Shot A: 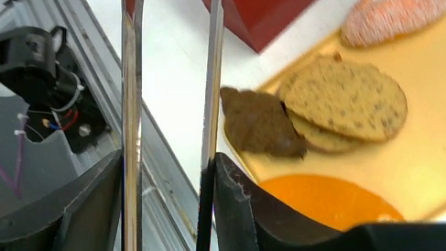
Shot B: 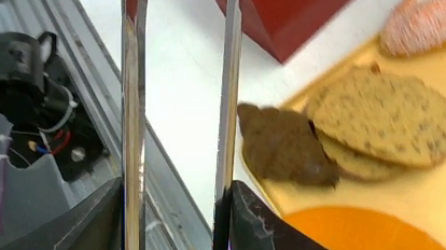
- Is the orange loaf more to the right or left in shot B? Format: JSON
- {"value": "right"}
